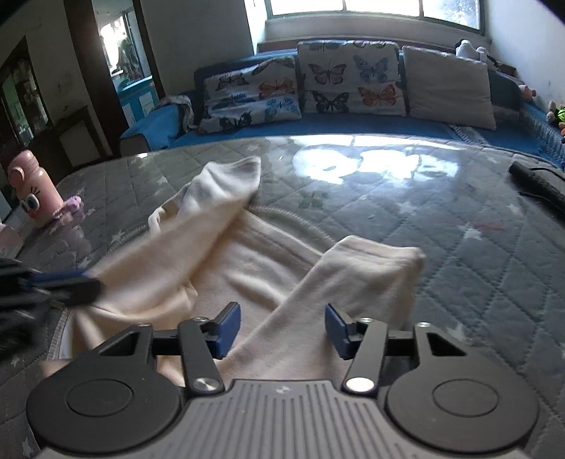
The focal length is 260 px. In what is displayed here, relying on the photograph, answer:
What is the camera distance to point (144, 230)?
286 millimetres

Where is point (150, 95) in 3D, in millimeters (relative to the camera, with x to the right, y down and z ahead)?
(-1774, -2001, 2782)

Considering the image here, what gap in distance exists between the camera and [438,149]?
330mm

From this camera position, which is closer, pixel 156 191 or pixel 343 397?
pixel 343 397

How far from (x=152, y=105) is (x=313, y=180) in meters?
3.61

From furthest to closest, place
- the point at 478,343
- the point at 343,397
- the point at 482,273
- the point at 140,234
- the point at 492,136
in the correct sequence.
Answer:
the point at 492,136, the point at 140,234, the point at 482,273, the point at 478,343, the point at 343,397

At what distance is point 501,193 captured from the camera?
0.25 m

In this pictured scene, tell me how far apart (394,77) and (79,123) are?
278.9cm

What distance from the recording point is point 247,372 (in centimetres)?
16.0

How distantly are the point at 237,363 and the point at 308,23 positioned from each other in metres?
2.48

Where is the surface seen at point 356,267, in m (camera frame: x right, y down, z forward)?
(0.052, 0.016, 0.180)

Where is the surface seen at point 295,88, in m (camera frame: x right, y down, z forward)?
(0.074, -0.940, 1.373)

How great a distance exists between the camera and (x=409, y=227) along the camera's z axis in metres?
0.23

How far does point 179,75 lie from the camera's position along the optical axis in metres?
1.57

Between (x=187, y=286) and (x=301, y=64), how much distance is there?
1.58 m

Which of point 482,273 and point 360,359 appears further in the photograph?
point 482,273

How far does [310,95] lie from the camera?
54.00 inches

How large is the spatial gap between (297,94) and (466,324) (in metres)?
1.57

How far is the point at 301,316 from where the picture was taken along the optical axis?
0.18m

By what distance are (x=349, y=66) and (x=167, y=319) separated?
5.183 ft

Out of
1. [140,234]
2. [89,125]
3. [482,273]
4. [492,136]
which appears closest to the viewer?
[482,273]

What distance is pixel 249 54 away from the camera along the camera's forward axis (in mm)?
1458

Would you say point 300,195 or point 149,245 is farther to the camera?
point 300,195
